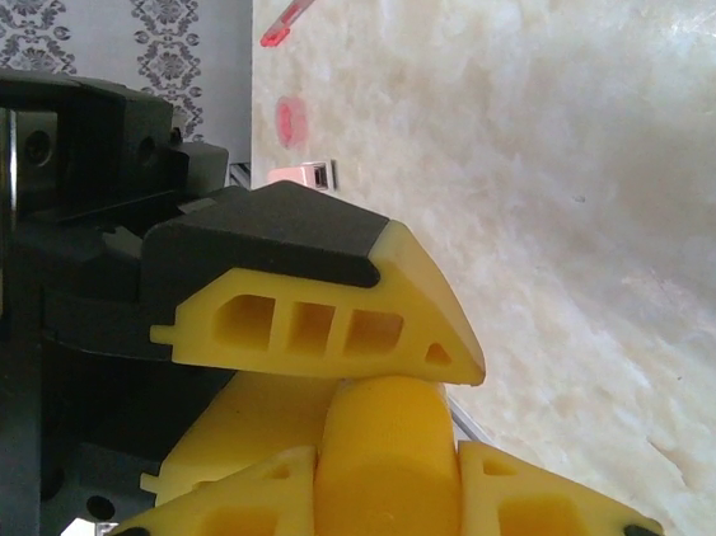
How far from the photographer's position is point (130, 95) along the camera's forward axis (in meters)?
0.102

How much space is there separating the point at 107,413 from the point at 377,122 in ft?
1.026

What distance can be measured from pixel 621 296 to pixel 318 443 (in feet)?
0.610

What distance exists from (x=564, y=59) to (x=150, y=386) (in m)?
0.227

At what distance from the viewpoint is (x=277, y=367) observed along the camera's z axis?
0.303 ft

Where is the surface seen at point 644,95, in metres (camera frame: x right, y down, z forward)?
(0.120, -0.072, 0.207)

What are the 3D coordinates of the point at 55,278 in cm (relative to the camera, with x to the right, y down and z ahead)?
(-4.9, 0.2, 8.2)

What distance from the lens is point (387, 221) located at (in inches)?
4.50

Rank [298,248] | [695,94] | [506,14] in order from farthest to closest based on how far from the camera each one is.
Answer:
1. [506,14]
2. [695,94]
3. [298,248]

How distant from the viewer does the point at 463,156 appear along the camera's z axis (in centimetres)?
30.6

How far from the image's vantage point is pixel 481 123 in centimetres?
28.9

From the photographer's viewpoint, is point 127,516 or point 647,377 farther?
point 647,377

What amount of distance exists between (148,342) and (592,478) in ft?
0.860

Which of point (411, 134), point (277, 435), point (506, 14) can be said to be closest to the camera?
point (277, 435)

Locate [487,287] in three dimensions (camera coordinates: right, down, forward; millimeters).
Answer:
(81, 12, 308)

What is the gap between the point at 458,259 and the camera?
1.073ft

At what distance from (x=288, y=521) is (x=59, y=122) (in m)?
0.081

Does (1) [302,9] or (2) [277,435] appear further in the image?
(1) [302,9]

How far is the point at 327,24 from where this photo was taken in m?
0.412

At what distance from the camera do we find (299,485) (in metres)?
0.074

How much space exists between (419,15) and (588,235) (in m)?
0.178

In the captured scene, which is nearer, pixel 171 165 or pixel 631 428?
pixel 171 165

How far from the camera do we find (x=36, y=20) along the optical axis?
513 millimetres
